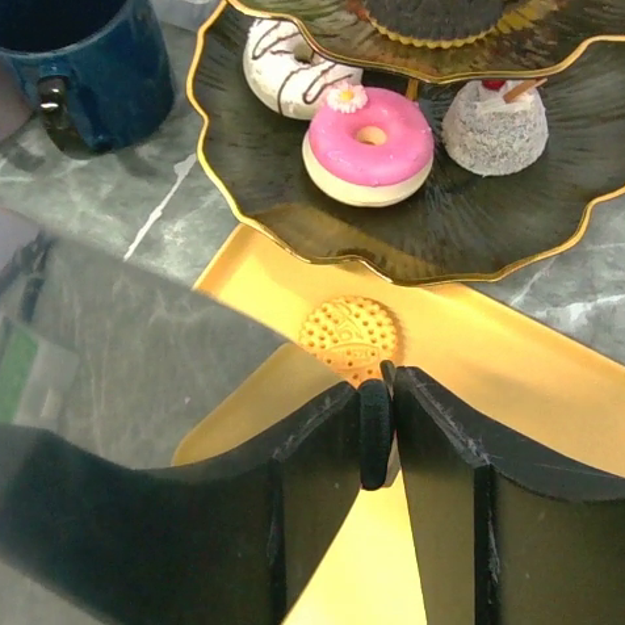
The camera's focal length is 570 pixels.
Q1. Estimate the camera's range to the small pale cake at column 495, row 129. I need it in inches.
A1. The small pale cake at column 495, row 129 has a depth from the camera of 11.5 in.

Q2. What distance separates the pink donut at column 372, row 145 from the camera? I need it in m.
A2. From the lens, the pink donut at column 372, row 145 is about 0.295 m away.

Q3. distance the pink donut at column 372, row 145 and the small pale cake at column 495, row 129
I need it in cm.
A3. Measured in 3D, the distance from the pink donut at column 372, row 145 to the small pale cake at column 495, row 129 is 6.4 cm.

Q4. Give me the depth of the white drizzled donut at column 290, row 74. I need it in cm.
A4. The depth of the white drizzled donut at column 290, row 74 is 30.8 cm.

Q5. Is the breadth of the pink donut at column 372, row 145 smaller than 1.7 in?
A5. No

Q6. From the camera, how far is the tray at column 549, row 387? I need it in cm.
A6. Looking through the camera, the tray at column 549, row 387 is about 27.7 cm away.

